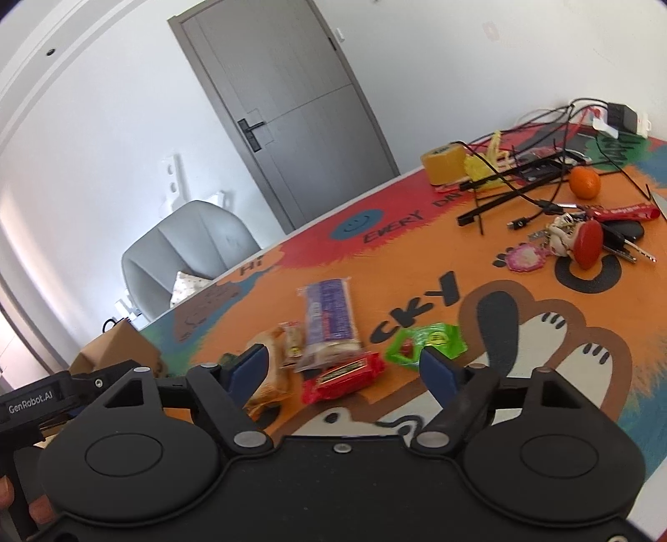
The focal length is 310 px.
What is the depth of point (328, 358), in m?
0.253
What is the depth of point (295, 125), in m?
1.792
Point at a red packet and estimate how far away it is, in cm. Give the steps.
Pixel: (344, 377)
Edge pixels: (336, 365), (349, 394)
Size in the image = √((349 − 336)² + (394 − 365)²) = 32 px
Real size ≈ 2.5 cm
Depth = focal length × real size ÷ size in the image = 310 × 2.5 ÷ 32 = 24.2 cm
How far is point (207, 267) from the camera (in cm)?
102.5
